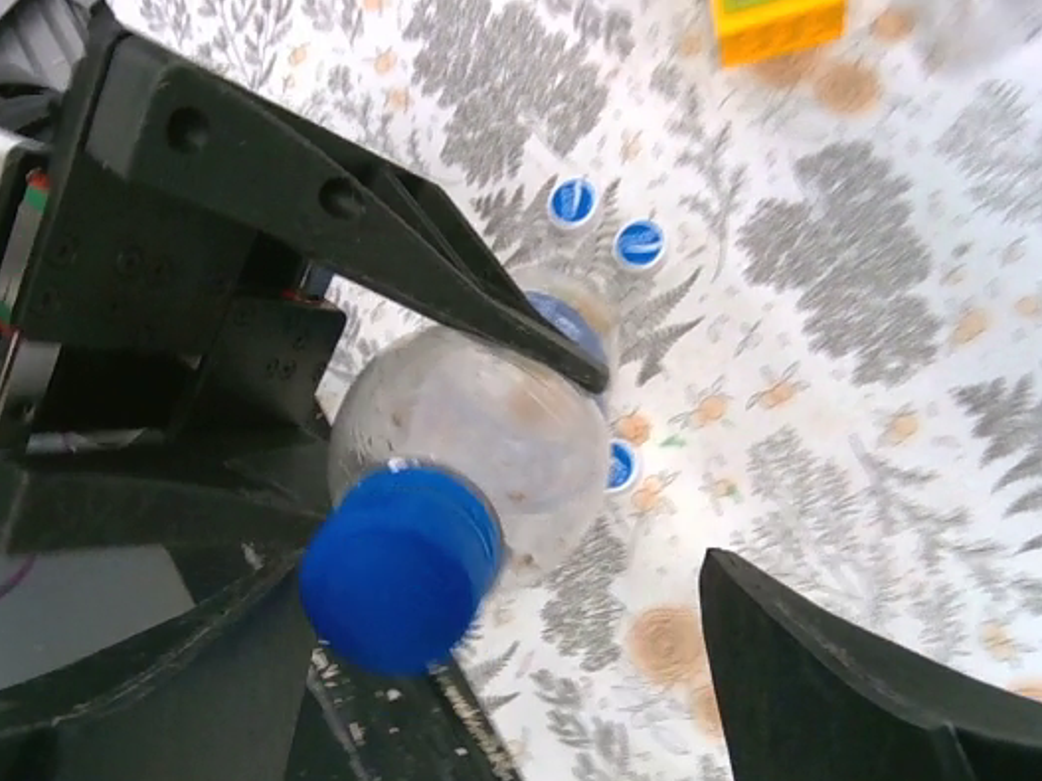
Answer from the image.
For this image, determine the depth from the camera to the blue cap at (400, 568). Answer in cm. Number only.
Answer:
12.1
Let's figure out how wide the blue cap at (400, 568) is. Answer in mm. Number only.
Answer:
28
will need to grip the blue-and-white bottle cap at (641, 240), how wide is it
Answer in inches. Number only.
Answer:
1.1
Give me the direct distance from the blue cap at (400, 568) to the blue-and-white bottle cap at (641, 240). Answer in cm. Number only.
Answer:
34.0
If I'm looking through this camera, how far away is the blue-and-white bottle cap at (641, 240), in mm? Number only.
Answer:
419
